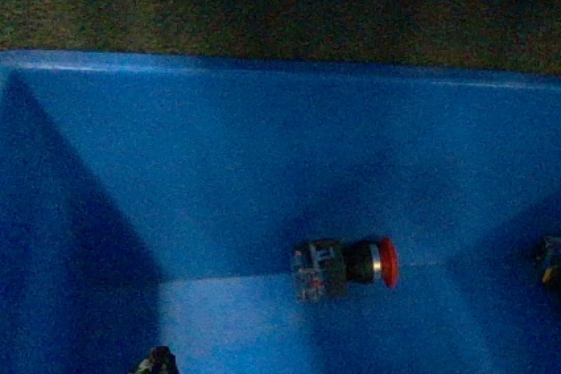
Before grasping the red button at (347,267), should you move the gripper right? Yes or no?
no
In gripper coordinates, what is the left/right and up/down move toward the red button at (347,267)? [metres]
left by 0.013 metres / down by 0.143 metres
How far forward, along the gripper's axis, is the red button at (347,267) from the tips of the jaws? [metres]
0.249 metres
